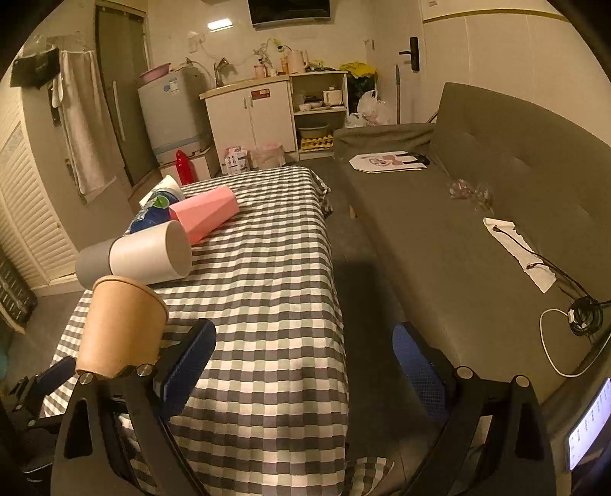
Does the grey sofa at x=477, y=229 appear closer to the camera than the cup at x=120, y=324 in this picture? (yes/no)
no
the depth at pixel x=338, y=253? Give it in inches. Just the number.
42.8
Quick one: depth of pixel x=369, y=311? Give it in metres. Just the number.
0.832
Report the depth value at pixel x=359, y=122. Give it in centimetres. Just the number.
174.1
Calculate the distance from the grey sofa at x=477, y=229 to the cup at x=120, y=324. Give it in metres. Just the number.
0.827
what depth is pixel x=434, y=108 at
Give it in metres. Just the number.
1.041
